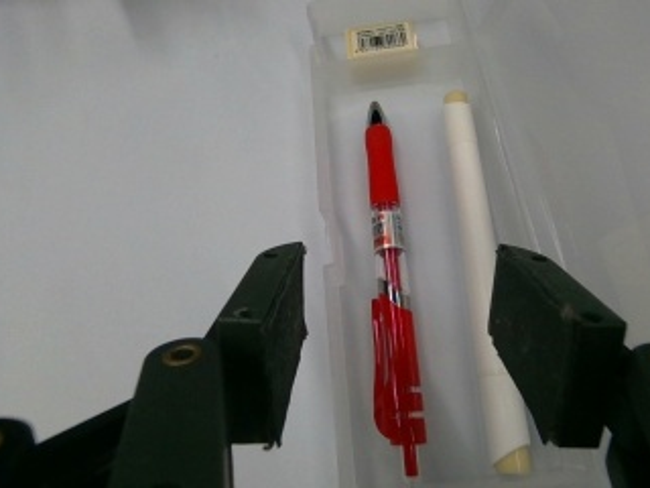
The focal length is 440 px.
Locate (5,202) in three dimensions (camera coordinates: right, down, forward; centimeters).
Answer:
(-15.0, -2.0, 21.7)

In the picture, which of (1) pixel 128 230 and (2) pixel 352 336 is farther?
(1) pixel 128 230

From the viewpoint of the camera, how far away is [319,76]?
220 mm

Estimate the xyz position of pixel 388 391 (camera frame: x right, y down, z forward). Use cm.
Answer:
(2.1, 4.8, 14.4)

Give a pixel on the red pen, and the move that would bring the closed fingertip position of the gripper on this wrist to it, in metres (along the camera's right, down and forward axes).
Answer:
(386, 265), offset (0.006, 0.001, 0.049)

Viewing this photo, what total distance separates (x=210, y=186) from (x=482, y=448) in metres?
0.151

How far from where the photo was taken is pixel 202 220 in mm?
195

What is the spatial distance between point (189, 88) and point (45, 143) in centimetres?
7.7

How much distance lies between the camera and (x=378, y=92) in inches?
8.24

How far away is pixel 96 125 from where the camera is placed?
0.230m

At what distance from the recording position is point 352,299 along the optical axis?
0.168 meters

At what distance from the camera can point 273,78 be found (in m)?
0.224

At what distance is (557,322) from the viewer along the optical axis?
0.227 ft

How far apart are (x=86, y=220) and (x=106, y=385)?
0.251 ft

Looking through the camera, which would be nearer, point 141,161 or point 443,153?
point 443,153

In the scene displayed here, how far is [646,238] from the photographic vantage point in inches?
4.27

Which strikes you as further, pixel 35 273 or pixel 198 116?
pixel 198 116

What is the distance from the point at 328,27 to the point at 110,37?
0.125 meters
